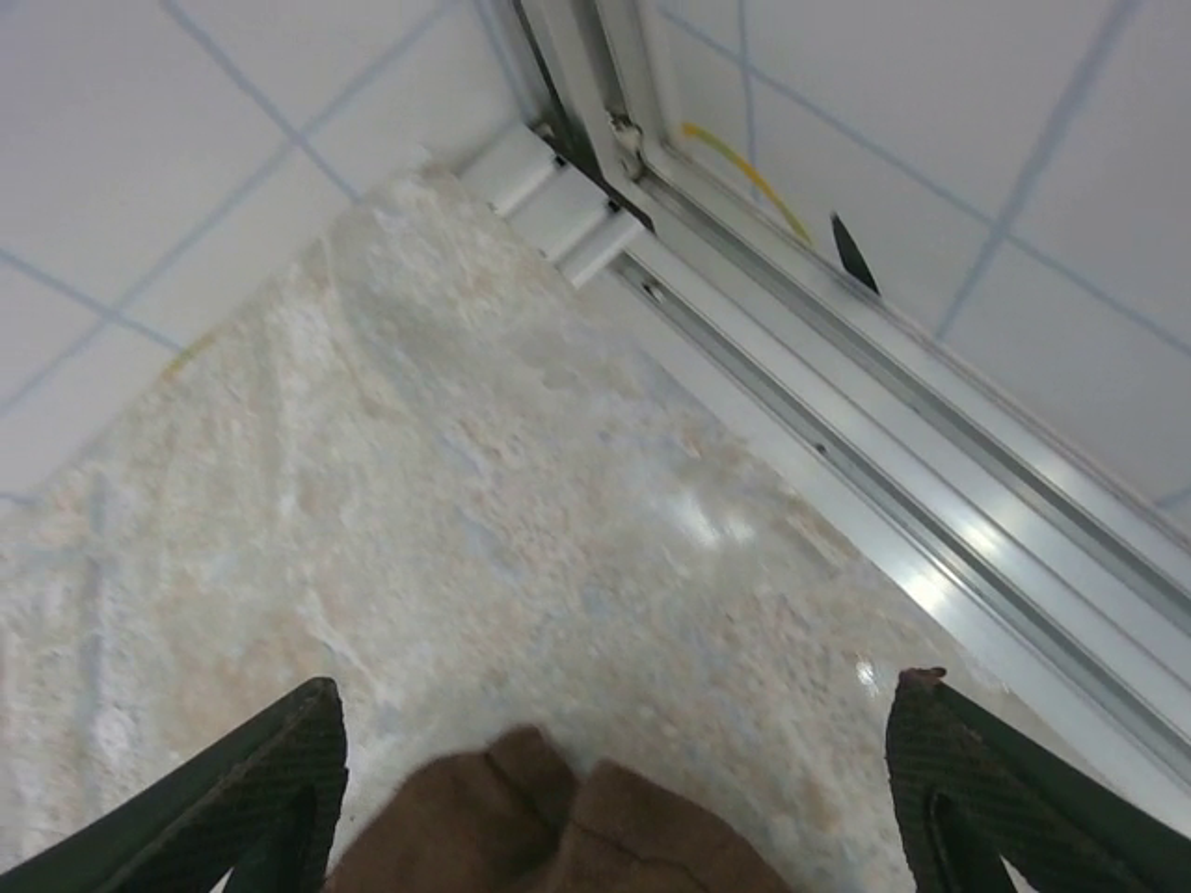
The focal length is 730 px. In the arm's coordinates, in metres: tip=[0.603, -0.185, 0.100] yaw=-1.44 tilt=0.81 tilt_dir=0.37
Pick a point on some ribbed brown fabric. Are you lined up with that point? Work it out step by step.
Ribbed brown fabric: pixel (497, 819)
Spot straight below the gripper: (703, 708)
Offset right in the picture ≈ -0.048 m
Offset up in the picture ≈ -0.025 m
Picture right, in the arm's axes = (cos(yaw), sin(yaw)) = (cos(-1.44), sin(-1.44)) = (0.130, -0.991)
Picture up, in the arm's axes = (-sin(yaw), cos(yaw)) = (0.991, 0.130)
Move = offset right × picture right + offset up × picture up = -0.048 × (0.130, -0.991) + (-0.025) × (0.991, 0.130) = (-0.031, 0.044) m
Goal = tip + move = (0.603, -0.185) + (-0.031, 0.044) = (0.572, -0.141) m
Length of the move = √((-0.031)² + 0.044²) = 0.054 m
Lined up (within 0.02 m)? 0.054 ≥ 0.02, so no
